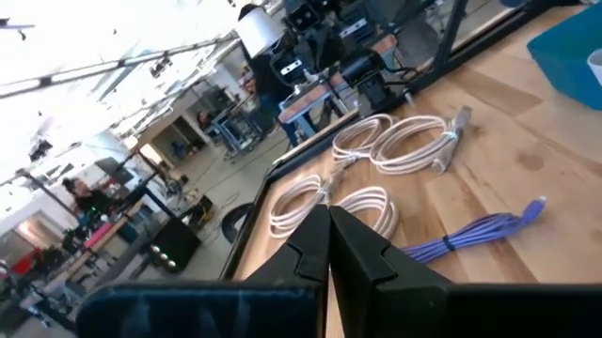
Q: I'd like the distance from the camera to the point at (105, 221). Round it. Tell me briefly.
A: The camera is 337 cm from the point at (105, 221).
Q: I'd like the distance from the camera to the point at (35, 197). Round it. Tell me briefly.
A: The camera is 357 cm from the point at (35, 197).
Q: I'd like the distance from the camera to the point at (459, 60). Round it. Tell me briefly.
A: The camera is 66 cm from the point at (459, 60).
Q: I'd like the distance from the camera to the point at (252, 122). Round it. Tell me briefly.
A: The camera is 524 cm from the point at (252, 122).
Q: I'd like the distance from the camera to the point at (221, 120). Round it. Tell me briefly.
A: The camera is 513 cm from the point at (221, 120).
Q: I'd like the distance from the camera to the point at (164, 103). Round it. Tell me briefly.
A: The camera is 487 cm from the point at (164, 103).
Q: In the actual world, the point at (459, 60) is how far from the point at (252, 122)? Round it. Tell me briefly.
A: Straight line: 477 cm.
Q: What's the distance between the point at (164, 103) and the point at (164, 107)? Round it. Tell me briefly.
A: I'd say 6 cm.
